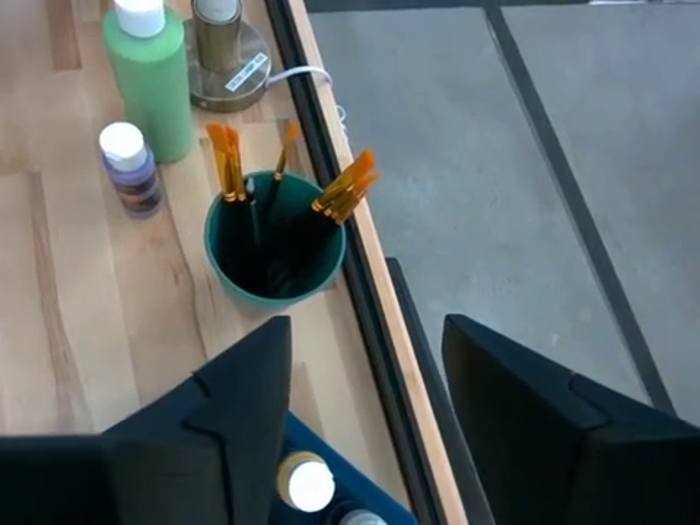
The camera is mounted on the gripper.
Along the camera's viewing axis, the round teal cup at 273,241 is 341 mm out.
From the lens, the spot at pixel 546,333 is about 1445 mm away.
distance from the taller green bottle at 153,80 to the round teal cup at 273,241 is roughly 133 mm
